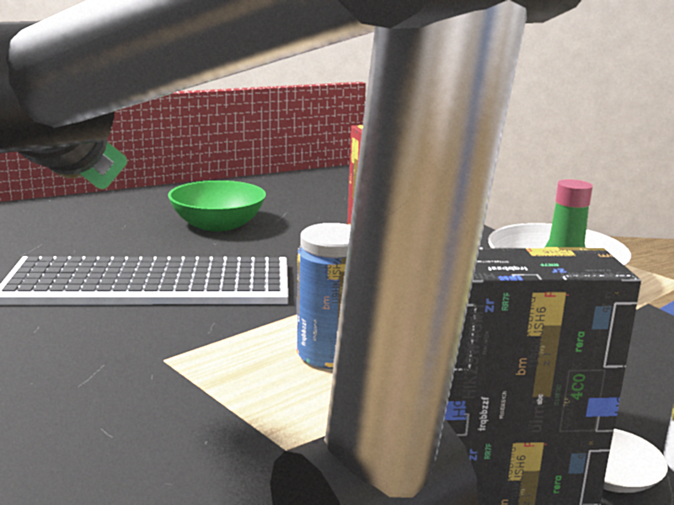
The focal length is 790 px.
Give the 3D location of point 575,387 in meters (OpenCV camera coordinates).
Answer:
(0.167, 0.095, 0.557)

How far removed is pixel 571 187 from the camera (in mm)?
689

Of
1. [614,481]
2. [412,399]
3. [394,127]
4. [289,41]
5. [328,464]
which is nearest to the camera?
[394,127]

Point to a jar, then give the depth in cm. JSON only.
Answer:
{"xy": [320, 291], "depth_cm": 80.8}

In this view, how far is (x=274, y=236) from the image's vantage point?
1227mm

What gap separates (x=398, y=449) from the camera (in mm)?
376

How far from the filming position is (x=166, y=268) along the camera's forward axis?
1.045 meters

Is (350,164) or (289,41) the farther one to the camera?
(350,164)

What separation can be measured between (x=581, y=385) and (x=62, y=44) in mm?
400

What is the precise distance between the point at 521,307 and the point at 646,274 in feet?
2.210

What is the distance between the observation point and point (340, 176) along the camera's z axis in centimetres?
156.1

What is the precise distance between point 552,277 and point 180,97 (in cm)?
104.1

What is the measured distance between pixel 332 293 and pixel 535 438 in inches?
11.56

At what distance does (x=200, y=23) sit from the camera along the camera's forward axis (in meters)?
0.352

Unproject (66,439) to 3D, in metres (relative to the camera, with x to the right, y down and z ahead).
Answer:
(-0.242, 0.168, 0.710)

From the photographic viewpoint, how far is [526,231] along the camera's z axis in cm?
118.0

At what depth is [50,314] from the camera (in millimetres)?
947

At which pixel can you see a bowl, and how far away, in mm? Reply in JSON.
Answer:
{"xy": [216, 199], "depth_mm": 1317}

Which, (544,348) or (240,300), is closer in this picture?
(544,348)

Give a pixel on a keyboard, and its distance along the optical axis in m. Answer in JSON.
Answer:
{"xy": [146, 281], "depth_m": 1.012}
